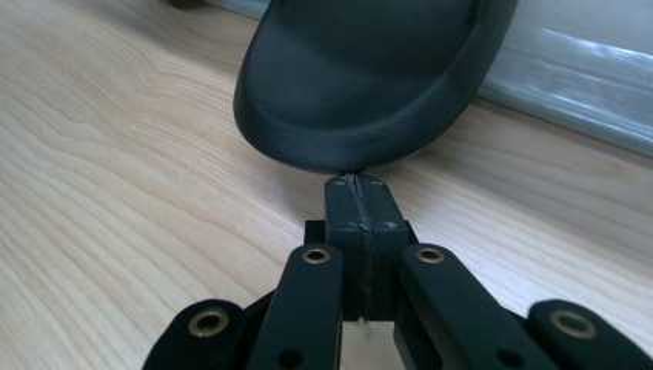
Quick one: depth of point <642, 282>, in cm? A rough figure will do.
11 centimeters.
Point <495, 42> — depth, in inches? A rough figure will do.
4 inches.
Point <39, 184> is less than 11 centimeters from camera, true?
No.
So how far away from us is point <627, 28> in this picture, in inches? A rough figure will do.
6 inches.
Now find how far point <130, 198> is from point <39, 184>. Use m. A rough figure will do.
0.06 meters.
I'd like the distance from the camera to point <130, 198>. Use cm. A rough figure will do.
16 centimeters.
